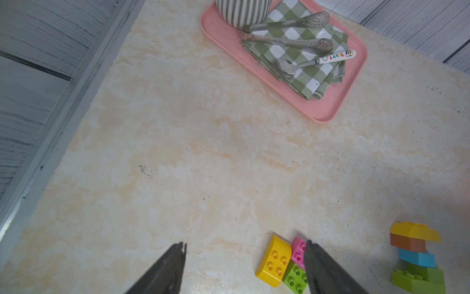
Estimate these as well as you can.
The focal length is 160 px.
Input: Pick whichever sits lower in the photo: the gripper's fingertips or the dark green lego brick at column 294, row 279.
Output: The dark green lego brick at column 294, row 279 is lower in the photo.
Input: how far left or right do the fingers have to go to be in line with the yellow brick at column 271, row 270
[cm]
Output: Approximately 4.5cm to the right.
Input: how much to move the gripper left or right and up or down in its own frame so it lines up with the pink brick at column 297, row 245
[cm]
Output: Go 8.8cm to the right and 14.2cm down.
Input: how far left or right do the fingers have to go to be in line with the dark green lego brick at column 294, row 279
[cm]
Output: Approximately 7.9cm to the right.
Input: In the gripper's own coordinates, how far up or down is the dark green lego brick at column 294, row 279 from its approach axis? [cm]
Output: It's 17.2cm down.
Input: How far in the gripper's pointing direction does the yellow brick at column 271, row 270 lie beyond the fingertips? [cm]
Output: 8.1cm forward.
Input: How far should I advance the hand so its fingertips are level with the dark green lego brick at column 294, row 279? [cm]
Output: Close to 7.7cm.
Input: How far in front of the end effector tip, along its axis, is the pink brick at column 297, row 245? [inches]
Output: Still 4.2in.
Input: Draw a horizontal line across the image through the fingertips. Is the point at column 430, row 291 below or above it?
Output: In the image, the point at column 430, row 291 is below the fingertips.
